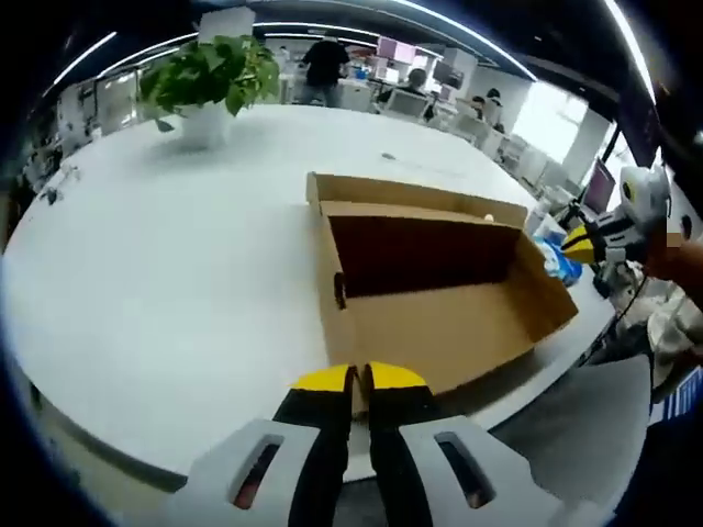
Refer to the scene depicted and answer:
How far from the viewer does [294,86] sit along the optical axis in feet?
7.421

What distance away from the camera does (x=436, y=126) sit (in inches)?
107.23

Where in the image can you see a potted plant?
(209,78)

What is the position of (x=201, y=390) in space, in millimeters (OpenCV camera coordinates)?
(-140, 114, 146)

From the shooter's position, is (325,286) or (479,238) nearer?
(325,286)

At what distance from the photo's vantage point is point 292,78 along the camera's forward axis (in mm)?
2199

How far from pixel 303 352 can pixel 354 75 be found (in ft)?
18.720

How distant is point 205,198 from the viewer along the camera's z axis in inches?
12.33

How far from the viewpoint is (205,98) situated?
1.017 ft

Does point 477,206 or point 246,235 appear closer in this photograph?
point 246,235

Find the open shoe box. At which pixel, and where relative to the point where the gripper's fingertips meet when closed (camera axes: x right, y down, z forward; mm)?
(441, 284), offset (110, -20, 169)

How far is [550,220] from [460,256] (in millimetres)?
730

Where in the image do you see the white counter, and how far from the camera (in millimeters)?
(166, 275), 207 millimeters

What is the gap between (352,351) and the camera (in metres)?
0.118

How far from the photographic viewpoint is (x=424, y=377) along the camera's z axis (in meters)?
0.190

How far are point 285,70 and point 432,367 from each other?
5.334m

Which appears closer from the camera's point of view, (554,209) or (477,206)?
(477,206)

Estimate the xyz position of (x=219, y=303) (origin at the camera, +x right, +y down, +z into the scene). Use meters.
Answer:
(-0.148, 0.044, 0.208)

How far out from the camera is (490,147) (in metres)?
3.332

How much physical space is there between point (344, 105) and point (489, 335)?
10.368 feet
